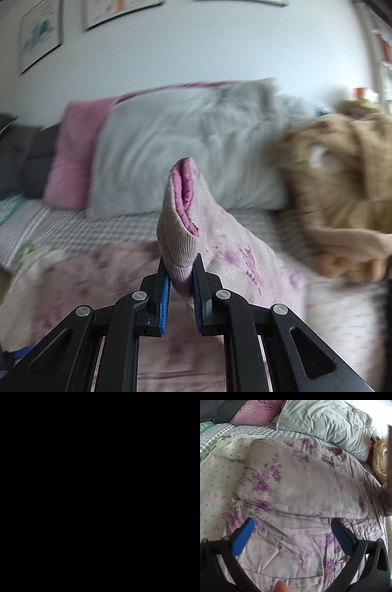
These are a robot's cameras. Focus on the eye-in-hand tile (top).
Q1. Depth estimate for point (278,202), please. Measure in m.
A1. 0.648 meters

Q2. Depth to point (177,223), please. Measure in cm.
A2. 9.4 centimeters

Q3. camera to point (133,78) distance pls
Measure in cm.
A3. 76.9 centimeters

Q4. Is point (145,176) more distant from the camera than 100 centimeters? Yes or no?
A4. no

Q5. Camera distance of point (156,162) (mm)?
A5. 638 millimeters

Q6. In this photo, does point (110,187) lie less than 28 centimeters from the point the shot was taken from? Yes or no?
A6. no

